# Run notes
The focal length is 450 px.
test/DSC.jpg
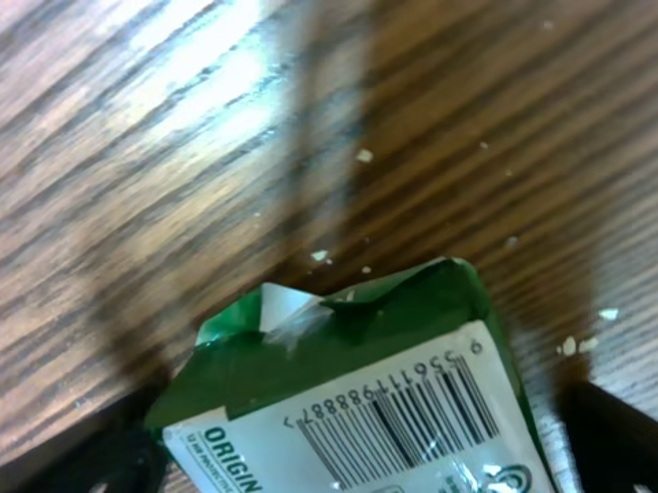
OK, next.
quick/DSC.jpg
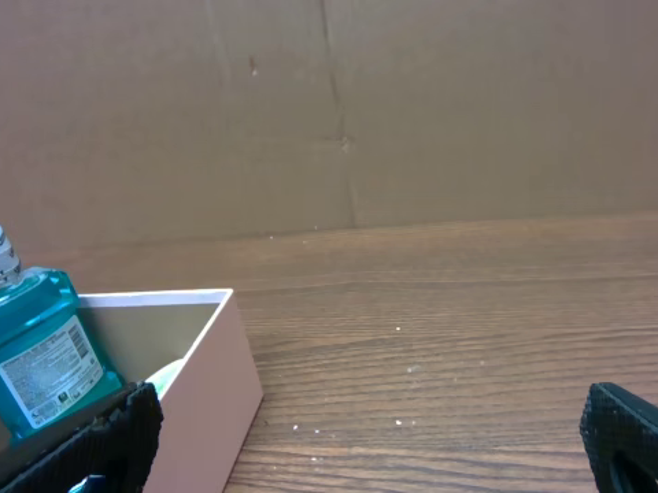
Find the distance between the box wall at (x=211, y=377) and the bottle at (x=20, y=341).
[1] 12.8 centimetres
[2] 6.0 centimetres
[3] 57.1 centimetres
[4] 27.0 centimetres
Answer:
[1]
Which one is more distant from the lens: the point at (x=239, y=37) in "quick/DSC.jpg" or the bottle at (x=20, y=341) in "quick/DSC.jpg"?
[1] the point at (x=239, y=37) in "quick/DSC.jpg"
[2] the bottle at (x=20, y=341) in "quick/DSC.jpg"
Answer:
[1]
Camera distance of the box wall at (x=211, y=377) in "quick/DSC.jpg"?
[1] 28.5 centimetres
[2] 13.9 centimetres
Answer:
[1]
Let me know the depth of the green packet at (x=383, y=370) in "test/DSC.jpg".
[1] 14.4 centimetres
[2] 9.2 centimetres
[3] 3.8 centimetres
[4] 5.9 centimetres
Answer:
[4]
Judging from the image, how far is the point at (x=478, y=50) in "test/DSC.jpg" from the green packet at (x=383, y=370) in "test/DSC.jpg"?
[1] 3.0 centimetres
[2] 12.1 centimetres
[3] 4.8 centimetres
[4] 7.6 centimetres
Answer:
[3]
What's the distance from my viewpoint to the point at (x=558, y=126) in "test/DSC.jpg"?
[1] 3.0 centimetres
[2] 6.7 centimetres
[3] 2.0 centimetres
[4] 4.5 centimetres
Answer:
[2]
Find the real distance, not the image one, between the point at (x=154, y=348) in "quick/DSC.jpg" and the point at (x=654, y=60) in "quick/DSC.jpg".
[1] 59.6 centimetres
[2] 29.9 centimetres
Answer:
[1]
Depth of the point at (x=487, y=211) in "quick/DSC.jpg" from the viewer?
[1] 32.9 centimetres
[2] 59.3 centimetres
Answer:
[2]
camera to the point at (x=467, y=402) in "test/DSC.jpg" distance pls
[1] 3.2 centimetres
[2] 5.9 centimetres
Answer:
[2]
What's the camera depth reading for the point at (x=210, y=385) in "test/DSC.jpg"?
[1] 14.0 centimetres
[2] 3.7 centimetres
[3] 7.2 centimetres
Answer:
[3]
